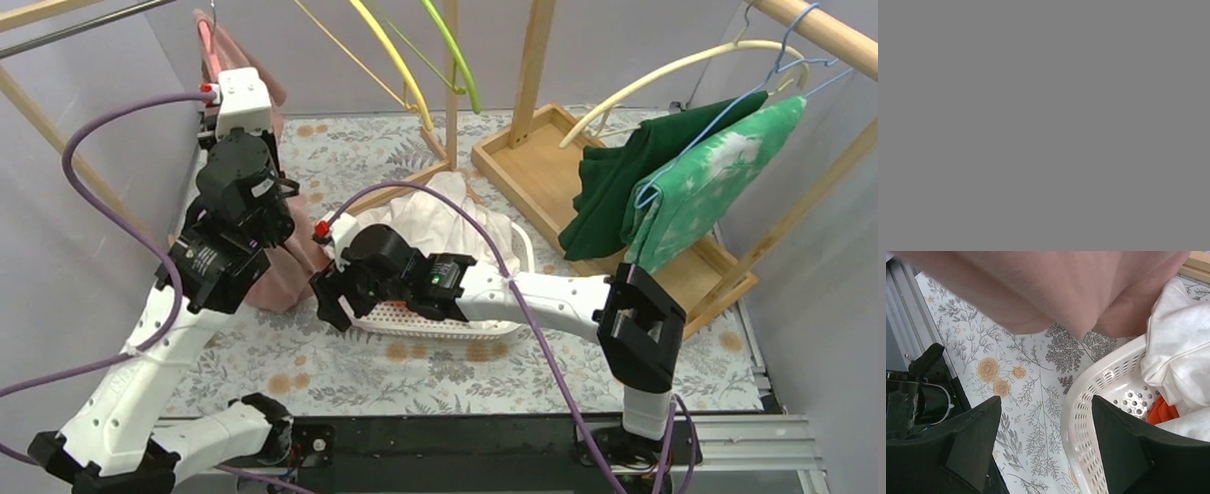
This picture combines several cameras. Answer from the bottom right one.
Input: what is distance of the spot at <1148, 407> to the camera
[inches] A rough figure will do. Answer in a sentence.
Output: The spot at <1148, 407> lies at roughly 10 inches from the camera.
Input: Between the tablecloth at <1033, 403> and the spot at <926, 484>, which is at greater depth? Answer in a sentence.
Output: Comparing the spot at <926, 484> and the tablecloth at <1033, 403>, the more distant object is the tablecloth at <1033, 403>.
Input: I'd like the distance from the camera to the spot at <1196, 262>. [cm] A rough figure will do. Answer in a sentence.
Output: Seen from the camera, the spot at <1196, 262> lies at a depth of 24 centimetres.
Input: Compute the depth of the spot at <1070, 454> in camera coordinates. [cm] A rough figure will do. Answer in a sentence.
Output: The estimated depth of the spot at <1070, 454> from the camera is 19 centimetres.
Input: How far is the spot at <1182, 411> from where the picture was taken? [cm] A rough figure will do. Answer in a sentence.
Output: From the lens, the spot at <1182, 411> is about 21 centimetres away.
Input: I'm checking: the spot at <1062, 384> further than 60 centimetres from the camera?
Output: no
